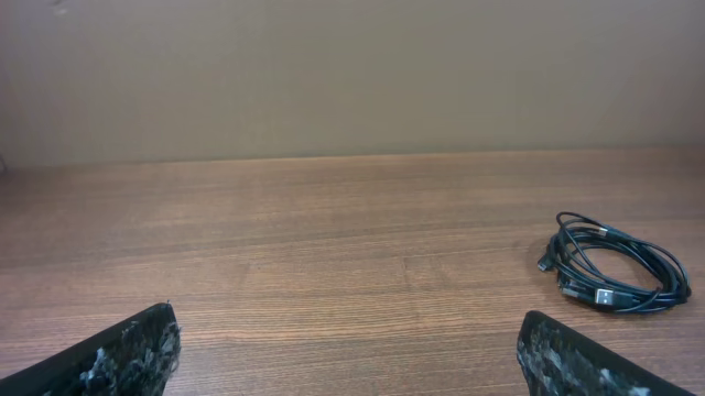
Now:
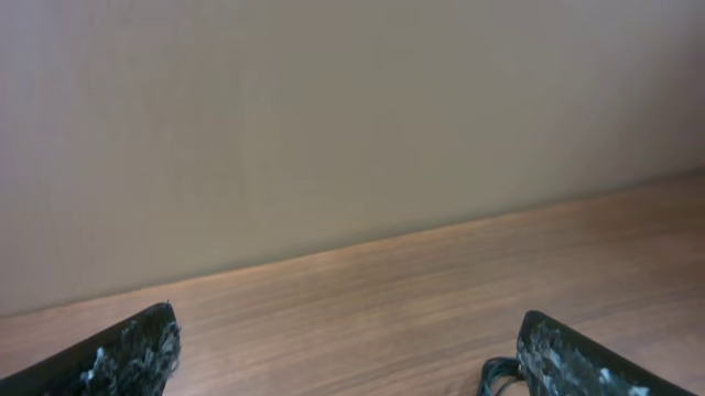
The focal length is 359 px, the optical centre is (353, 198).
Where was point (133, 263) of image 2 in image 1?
[221, 131]
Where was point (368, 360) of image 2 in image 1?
[431, 218]
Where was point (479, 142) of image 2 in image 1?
[562, 55]
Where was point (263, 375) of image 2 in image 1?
[326, 215]
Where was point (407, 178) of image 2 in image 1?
[483, 86]
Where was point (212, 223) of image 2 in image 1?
[295, 100]
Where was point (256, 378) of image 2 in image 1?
[318, 216]
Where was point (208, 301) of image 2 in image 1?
[280, 171]
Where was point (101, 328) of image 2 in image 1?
[185, 176]
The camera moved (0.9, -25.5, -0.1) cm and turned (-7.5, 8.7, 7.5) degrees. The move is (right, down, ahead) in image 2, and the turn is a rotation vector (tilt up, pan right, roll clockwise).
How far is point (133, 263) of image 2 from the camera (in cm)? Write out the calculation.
Match in image 1: (221, 131)
Lens distortion: small
Corrected for the turn = (221, 131) rotated by (7.5, -8.7, -7.5) degrees = (137, 98)
Disparity in y = 98 - 263 = -165 px
Pixels from centre = 98 - 198 = -100 px
Depth = (focal length * move down - pixels from centre * move ahead) / disparity = (359 * (-25.5) - (-100) * (-0.1)) / (-165) = (-9154.5 - 10) / (-165) = -9164.5 / (-165) = 55.5 cm
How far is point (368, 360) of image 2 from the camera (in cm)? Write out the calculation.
Match in image 1: (431, 218)
Lens distortion: small
Corrected for the turn = (431, 218) rotated by (7.5, -8.7, -7.5) degrees = (374, 164)
Disparity in y = 164 - 360 = -196 px
Pixels from centre = 164 - 198 = -34 px
Depth = (focal length * move down - pixels from centre * move ahead) / disparity = (359 * (-25.5) - (-34) * (-0.1)) / (-196) = (-9154.5 - 3.4) / (-196) = -9157.9 / (-196) = 46.7 cm
